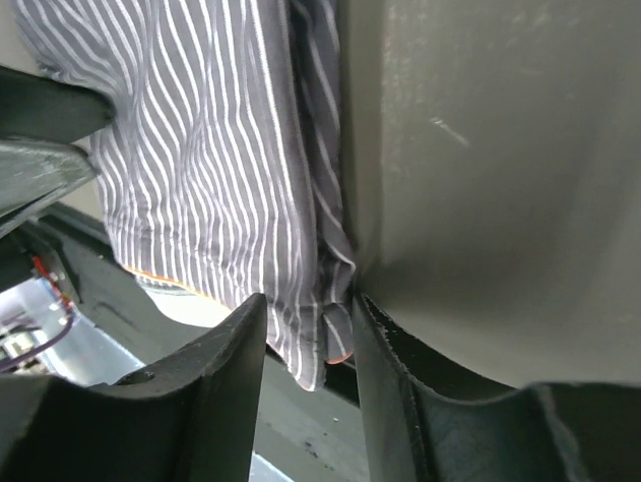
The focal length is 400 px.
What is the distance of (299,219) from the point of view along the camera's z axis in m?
0.120

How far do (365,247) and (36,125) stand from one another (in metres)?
0.162

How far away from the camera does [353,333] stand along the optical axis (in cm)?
14.0

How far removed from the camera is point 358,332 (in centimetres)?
12.7

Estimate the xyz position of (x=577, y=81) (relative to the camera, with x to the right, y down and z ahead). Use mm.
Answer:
(51, -31, 78)

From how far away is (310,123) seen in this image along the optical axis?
112mm

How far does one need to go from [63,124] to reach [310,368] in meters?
0.157

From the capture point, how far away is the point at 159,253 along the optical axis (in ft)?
0.622

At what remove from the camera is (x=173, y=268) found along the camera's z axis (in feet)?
0.614

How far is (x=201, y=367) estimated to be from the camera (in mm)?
79

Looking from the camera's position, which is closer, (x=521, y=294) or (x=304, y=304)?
(x=521, y=294)

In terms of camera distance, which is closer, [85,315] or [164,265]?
[164,265]

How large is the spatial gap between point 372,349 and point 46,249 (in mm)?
399

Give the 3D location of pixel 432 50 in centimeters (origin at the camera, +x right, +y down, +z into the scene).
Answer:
(2.6, -4.4, 9.2)

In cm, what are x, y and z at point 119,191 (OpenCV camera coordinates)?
(-10.2, -2.5, 20.0)

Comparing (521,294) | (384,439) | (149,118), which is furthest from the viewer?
(149,118)

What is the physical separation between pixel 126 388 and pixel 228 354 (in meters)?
0.028

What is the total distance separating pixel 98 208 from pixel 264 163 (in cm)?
19.7

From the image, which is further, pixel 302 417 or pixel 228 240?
pixel 302 417

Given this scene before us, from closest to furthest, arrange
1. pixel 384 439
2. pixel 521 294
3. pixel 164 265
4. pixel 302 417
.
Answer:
pixel 384 439 < pixel 521 294 < pixel 164 265 < pixel 302 417

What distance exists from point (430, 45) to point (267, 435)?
0.250 metres

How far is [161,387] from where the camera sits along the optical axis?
6.3 cm

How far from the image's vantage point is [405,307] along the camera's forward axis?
5.36 inches
